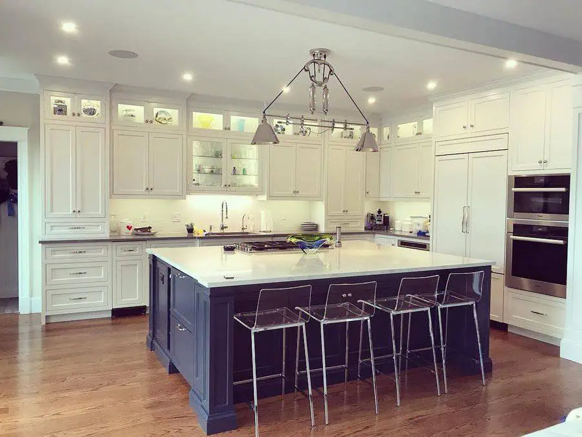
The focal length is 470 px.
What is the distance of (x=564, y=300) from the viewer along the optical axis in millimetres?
4474

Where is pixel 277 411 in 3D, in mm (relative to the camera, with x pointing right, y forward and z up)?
(-90, 3146, -1280)

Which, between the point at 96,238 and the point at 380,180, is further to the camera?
the point at 380,180

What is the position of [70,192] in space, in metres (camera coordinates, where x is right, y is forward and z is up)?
(-2.50, 5.37, 0.29)

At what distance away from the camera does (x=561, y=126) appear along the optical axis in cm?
453

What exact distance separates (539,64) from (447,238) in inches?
92.6

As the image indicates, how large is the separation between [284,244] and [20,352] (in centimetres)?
255

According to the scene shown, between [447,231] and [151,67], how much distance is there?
380cm

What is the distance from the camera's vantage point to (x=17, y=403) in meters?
3.20

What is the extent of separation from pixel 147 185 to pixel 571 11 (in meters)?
4.62

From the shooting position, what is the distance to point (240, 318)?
3.01m

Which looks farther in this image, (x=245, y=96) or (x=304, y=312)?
(x=245, y=96)

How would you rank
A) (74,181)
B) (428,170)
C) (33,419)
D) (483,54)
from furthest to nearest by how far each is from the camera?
1. (428,170)
2. (74,181)
3. (483,54)
4. (33,419)

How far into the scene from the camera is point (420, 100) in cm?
614

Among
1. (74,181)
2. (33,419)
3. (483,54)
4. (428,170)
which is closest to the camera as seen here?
(33,419)

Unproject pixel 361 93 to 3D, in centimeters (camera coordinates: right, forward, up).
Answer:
(86, 579, 152)

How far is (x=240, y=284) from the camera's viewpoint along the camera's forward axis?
2.85 m

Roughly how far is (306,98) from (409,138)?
1.63 m

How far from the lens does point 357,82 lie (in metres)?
5.20

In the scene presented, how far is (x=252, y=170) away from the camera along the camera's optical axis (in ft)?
21.6

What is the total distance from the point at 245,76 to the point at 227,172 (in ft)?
5.29

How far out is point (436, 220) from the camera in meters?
5.86

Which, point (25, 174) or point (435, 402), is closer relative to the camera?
point (435, 402)
